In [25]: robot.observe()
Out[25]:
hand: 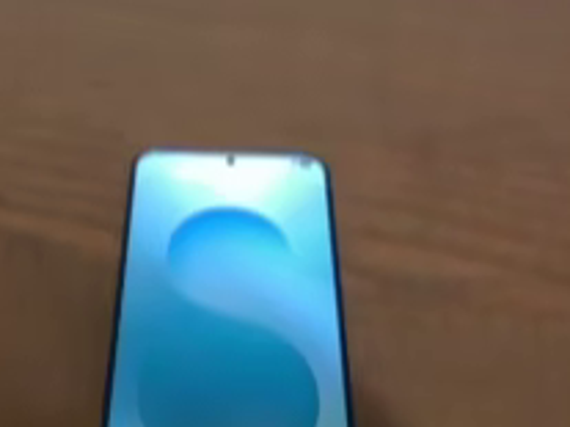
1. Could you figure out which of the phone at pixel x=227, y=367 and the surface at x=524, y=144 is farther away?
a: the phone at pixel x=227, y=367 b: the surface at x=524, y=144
b
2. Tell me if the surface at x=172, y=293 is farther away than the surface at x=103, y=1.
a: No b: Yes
a
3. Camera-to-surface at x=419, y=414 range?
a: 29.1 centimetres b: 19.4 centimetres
a
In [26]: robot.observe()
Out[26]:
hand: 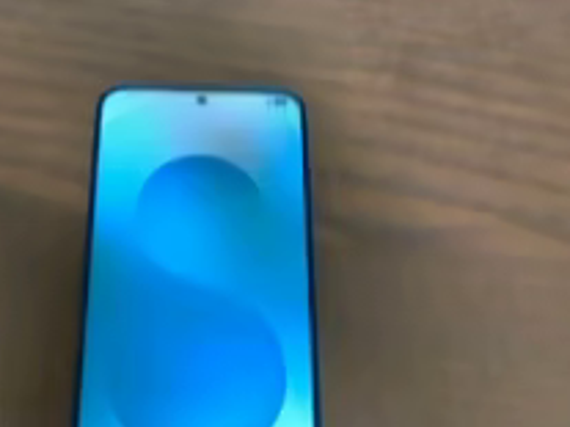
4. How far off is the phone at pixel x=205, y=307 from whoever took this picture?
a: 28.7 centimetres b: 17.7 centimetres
a
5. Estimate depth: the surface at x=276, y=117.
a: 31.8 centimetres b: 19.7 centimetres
a
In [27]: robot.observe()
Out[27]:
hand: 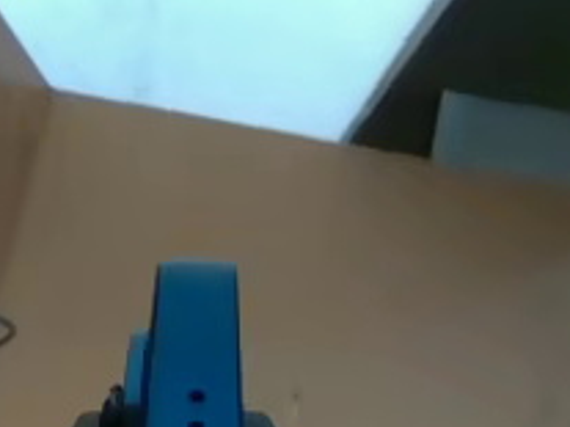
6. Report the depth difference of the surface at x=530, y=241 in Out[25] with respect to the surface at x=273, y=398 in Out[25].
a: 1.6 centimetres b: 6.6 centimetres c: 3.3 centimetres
b
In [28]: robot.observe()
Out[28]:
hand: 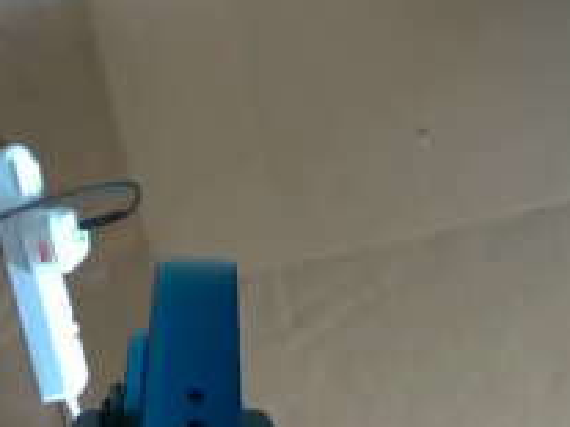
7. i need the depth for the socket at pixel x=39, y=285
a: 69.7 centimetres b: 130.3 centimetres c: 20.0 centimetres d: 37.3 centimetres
a
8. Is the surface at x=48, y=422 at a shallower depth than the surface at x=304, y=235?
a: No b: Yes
b
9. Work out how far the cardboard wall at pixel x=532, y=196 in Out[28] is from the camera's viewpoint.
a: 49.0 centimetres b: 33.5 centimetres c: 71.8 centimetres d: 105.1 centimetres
d
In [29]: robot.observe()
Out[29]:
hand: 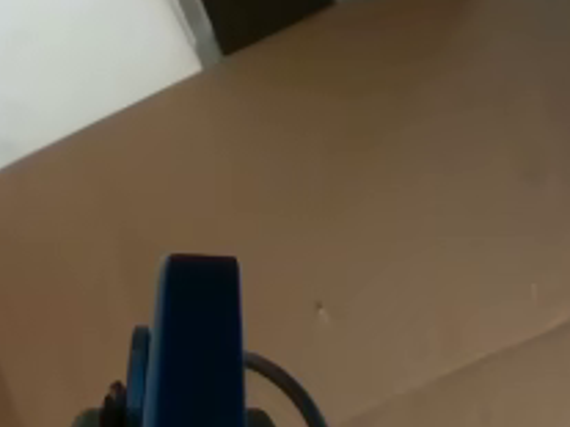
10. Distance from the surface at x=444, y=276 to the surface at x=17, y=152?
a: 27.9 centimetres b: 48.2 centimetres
b
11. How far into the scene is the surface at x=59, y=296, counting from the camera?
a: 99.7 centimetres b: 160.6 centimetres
a
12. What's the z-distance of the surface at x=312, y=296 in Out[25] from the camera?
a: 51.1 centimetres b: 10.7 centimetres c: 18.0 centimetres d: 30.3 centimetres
d
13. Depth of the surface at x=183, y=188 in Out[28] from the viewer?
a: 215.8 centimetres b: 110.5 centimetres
b
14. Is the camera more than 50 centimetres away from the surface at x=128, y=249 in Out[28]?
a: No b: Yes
b
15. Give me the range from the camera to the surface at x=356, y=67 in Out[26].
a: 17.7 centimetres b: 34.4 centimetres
b
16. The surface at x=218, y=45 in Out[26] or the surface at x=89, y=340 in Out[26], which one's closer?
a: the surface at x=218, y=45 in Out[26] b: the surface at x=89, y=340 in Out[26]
b
